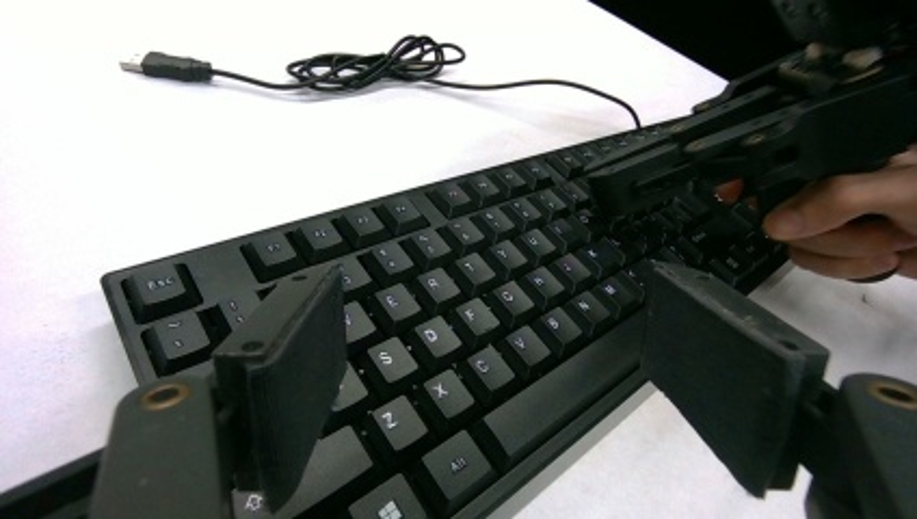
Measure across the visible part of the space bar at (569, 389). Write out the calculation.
Physical size ≈ 1.6 cm
Opposite edges: (555, 370), (583, 408)
Size in pixels = √((583 − 555)² + (408 − 370)²) = 47 px
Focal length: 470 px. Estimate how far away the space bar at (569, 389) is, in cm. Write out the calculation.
Depth = focal length × physical size / size in pixels = 470 × 1.6 / 47 = 16.0 cm
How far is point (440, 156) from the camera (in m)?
0.28
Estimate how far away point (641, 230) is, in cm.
24.3
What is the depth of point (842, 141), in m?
0.18
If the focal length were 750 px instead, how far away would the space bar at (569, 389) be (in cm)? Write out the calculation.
Depth = focal length × physical size / size in pixels = 750 × 1.6 / 47 = 25.5 cm
